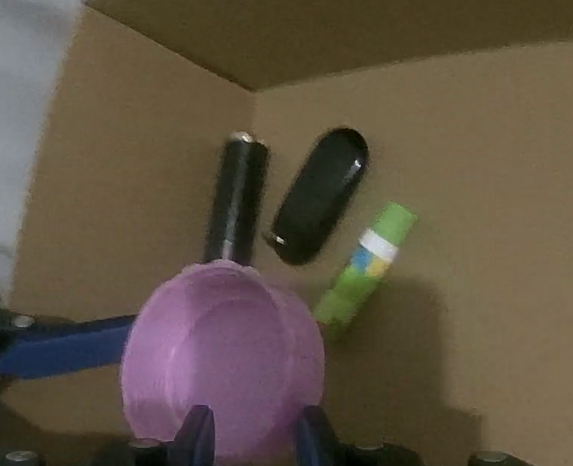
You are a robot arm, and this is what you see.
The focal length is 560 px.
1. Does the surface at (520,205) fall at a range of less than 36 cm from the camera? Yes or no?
Yes
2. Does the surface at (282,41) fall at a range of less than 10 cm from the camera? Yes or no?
No
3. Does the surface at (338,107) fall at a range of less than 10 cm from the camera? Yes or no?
No
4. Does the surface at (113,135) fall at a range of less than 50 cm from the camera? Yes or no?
Yes
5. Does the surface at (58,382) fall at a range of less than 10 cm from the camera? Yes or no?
No
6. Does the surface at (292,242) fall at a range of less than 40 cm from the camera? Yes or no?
Yes
